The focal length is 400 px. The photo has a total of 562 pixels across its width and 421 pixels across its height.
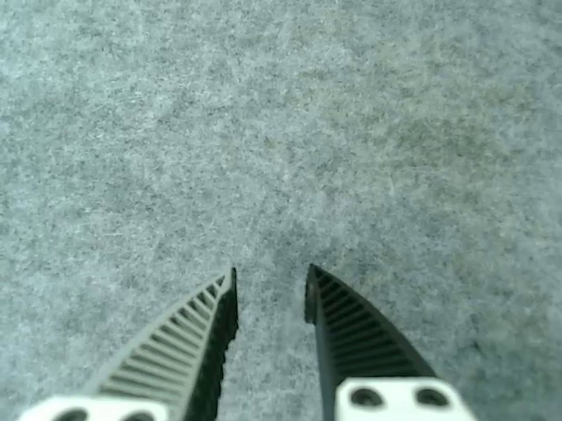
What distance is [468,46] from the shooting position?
180 millimetres

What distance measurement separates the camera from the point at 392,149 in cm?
17.1

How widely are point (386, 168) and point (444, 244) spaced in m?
0.039

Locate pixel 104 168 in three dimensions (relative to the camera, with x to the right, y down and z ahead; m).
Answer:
(-0.075, -0.018, 0.171)

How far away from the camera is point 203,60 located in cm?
17.9

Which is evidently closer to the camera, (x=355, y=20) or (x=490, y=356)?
(x=490, y=356)

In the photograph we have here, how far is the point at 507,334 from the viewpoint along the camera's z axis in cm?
15.9

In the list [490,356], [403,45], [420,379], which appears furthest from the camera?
[403,45]

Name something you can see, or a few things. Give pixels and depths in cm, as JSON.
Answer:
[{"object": "table cover", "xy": [281, 105], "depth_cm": 17.5}]

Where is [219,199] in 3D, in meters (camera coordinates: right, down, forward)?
(-0.025, -0.004, 0.169)

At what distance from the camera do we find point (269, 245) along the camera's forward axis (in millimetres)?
166

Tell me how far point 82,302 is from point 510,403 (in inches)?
6.90

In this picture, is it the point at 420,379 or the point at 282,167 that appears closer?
the point at 420,379

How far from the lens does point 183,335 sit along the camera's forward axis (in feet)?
0.313

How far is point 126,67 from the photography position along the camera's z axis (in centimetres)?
17.8

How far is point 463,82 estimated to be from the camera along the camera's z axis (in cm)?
17.7

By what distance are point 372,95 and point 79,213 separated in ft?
0.447

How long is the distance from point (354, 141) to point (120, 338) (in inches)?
4.98
